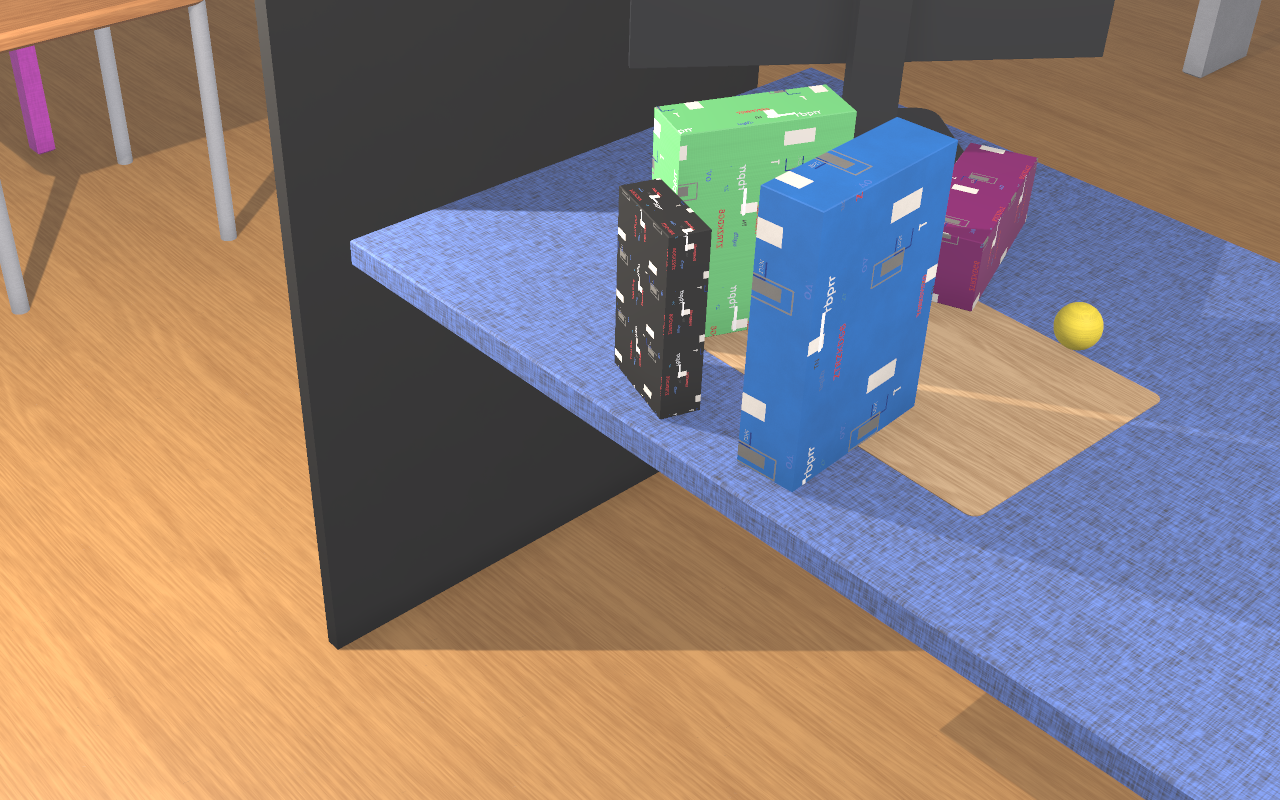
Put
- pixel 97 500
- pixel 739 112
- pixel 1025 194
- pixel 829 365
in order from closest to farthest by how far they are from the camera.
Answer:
pixel 829 365 < pixel 739 112 < pixel 1025 194 < pixel 97 500

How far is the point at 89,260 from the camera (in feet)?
8.632

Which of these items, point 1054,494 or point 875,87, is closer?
point 1054,494

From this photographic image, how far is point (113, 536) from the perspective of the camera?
2048 millimetres

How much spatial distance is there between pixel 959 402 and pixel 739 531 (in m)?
0.833

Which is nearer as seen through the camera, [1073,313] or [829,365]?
[829,365]

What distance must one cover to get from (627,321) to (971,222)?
35.1 cm

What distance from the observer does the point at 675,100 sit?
1869mm

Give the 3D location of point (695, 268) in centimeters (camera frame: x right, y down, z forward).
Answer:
(4.3, -10.2, 119.1)

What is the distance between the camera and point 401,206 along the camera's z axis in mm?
1641

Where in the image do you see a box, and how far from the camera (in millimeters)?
[841, 297], 1116 millimeters

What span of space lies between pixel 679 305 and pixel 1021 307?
0.392 metres

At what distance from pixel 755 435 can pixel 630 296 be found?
0.164m

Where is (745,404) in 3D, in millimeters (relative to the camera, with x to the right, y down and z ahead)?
(81, 3, 1183)

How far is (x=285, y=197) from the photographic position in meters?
1.534

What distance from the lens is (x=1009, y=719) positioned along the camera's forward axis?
183.1 centimetres

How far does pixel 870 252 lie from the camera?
1120 millimetres

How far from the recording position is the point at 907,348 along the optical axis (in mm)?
1232
